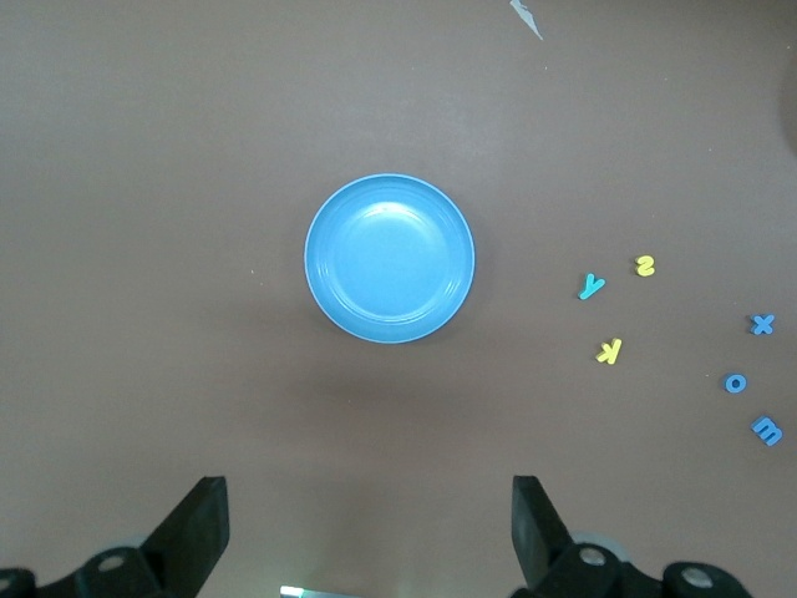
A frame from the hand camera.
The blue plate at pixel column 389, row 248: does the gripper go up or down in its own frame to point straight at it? To aim directly at the blue plate at pixel column 389, row 248, the end effector must shift, in its own frame, up.
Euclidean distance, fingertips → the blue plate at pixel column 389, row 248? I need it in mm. The gap between the jaw tips and the blue plate is about 429 mm.
